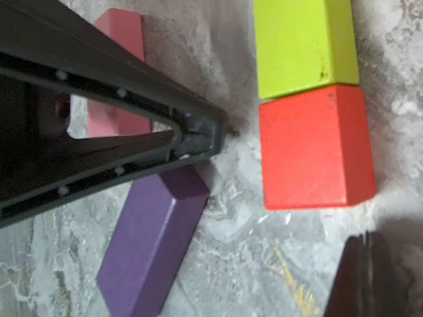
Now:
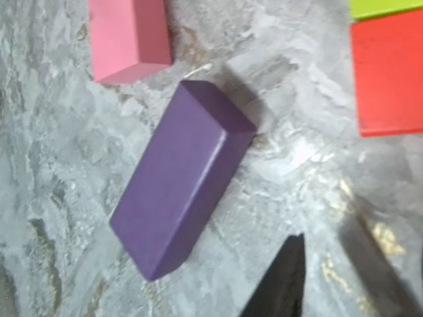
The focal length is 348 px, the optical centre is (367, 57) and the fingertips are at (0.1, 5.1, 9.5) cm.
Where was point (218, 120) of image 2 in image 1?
[169, 188]
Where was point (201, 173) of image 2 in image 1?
[158, 235]
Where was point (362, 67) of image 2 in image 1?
[267, 145]
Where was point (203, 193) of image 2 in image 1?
[161, 254]
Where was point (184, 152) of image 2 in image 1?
[146, 215]
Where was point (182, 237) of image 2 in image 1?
[147, 294]
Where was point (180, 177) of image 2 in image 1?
[143, 239]
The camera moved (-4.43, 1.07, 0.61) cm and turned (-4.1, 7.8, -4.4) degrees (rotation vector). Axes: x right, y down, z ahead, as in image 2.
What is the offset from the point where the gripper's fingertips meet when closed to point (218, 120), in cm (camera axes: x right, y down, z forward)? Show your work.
Same point in image 1: (169, 188)
Lens distortion: small
Without the rotation = (169, 188) rotated by (4.1, -7.8, 4.4) degrees = (97, 153)
Parallax in x = 97 - 218 = -121 px
Pixels from centre = 97 - 367 = -270 px
Depth = (focal length * move right - pixels from centre * move ahead) / parallax = (348 * (-4.43) - (-270) * 0.61) / (-121) = (-1541.64 - (-164.7)) / (-121) = -1376.94 / (-121) = 11.4 cm
Right of the camera ≈ -4.9 cm
Down from the camera ≈ 1.9 cm
Offset = (right, down, depth) - fingertips = (-4.9, 1.9, 11.4) - (0.1, 5.1, 9.5) = (-5.0, -3.2, 1.9) cm
Between the fingers? no
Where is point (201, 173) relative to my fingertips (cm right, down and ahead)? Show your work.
Same point in image 1: (158, 235)
Lens distortion: small
Without the rotation = (158, 235) rotated by (4.1, -7.8, 4.4) degrees = (83, 201)
Parallax in x = 83 - 201 = -118 px
Pixels from centre = 83 - 367 = -284 px
Depth = (focal length * move right - pixels from centre * move ahead) / parallax = (348 * (-4.43) - (-284) * 0.61) / (-118) = (-1541.64 - (-173.24)) / (-118) = -1368.4 / (-118) = 11.6 cm
Right of the camera ≈ -5.5 cm
Down from the camera ≈ 3.6 cm
Offset = (right, down, depth) - fingertips = (-5.5, 3.6, 11.6) - (0.1, 5.1, 9.5) = (-5.6, -1.5, 2.1) cm
Between the fingers? no
